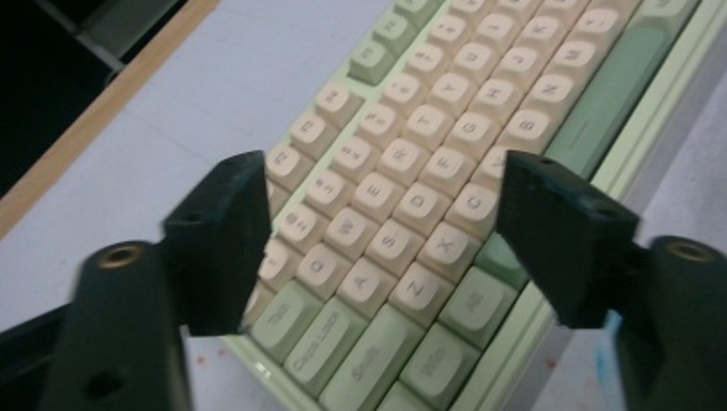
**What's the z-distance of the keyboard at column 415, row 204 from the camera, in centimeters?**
15.0

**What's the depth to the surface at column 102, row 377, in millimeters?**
50

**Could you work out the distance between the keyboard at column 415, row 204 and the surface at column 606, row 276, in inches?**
3.2

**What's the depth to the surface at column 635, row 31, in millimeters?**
153

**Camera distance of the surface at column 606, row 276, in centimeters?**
7.5

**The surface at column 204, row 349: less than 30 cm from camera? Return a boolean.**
True

